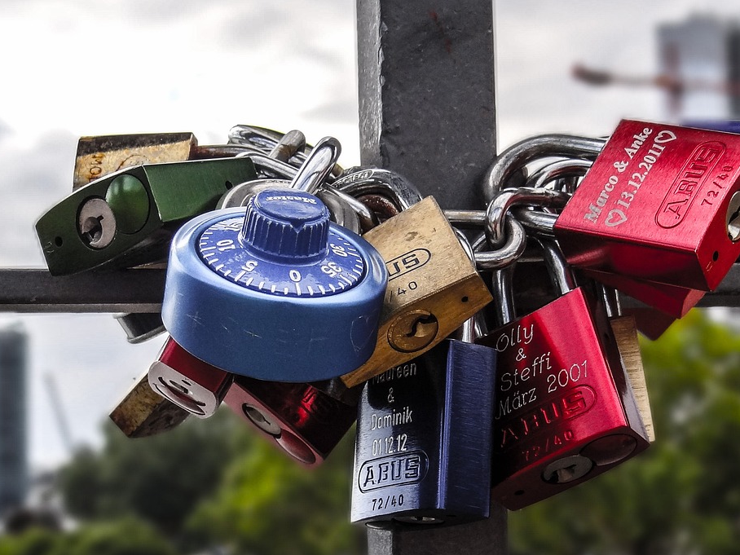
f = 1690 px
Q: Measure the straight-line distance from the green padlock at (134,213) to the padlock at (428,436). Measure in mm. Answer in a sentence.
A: I'd say 87 millimetres.
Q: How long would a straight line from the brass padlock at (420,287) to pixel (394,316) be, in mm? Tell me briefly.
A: Around 9 millimetres.
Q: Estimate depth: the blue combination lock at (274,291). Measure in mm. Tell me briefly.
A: Approximately 359 millimetres.
